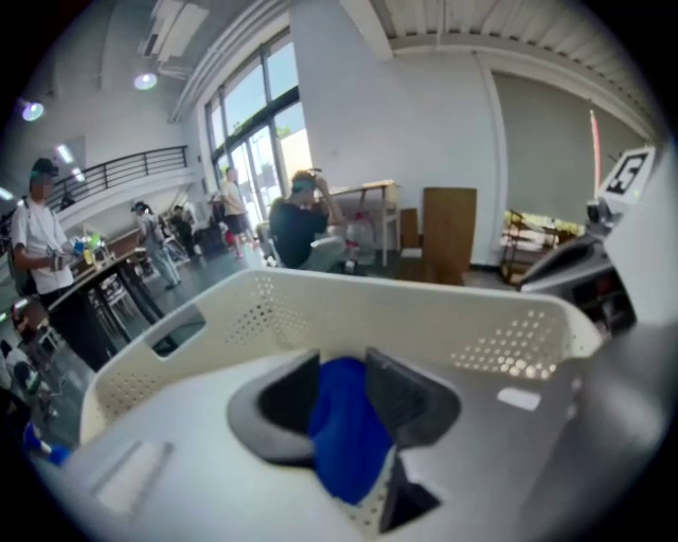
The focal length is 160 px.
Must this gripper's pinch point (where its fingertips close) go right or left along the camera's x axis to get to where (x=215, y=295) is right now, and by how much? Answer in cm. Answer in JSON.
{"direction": "left", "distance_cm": 15.9}

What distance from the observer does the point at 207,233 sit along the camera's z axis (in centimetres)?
369.6

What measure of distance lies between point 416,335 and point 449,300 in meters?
0.045

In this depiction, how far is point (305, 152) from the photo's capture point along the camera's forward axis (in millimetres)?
2211

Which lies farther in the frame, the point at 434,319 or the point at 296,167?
the point at 296,167

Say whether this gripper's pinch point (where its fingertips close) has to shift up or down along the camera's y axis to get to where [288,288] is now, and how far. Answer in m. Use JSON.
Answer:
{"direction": "up", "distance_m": 0.034}

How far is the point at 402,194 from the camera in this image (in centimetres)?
168.8

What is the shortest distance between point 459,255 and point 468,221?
0.421 metres

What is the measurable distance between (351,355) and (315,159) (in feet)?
7.877

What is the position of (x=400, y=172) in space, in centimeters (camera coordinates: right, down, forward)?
(69.8, -113.9, 157.2)

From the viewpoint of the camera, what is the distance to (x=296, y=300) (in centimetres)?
18.4

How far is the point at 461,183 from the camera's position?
134.5 centimetres

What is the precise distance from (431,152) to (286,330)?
6.769 ft

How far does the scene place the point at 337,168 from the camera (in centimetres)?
185.1

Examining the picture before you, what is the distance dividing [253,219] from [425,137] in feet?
11.964

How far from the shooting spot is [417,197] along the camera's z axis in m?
1.623

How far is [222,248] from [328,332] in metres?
4.830

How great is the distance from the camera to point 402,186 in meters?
1.647

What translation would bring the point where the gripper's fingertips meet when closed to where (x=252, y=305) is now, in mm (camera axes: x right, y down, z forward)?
(-130, -6, 96)

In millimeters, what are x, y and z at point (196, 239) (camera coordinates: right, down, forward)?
(-4184, -940, 3685)

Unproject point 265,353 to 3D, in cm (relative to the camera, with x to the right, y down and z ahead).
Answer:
(-11.9, 13.1, 22.6)

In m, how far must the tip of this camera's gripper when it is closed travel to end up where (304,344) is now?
0.134

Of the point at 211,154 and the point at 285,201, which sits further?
the point at 211,154

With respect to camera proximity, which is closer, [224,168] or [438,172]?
[438,172]

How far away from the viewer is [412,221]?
1757 mm

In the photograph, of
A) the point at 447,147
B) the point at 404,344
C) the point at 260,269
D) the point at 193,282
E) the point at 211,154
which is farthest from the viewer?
the point at 211,154

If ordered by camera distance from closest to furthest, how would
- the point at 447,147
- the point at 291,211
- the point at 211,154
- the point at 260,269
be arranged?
the point at 260,269 → the point at 291,211 → the point at 447,147 → the point at 211,154
